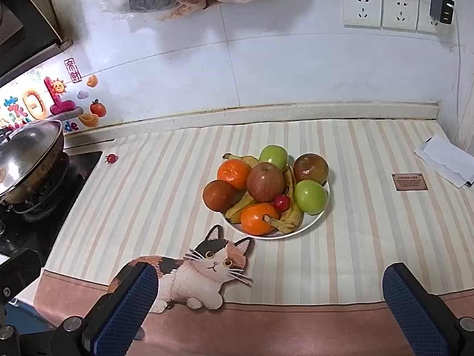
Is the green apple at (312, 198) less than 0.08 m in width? yes
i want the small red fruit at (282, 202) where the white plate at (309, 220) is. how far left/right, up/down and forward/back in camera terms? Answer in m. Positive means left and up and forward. (-0.048, -0.033, +0.011)
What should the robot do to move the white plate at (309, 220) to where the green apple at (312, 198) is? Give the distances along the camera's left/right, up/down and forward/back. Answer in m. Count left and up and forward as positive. (+0.000, +0.040, -0.023)
